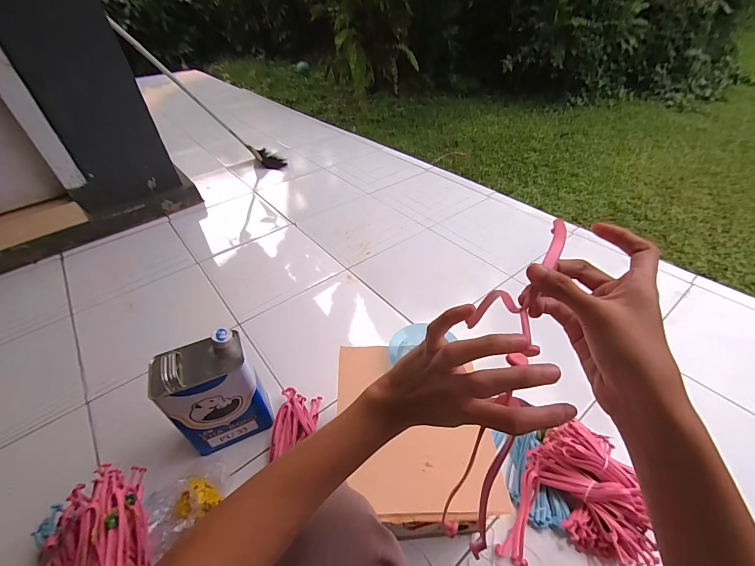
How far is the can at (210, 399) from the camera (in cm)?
72.4
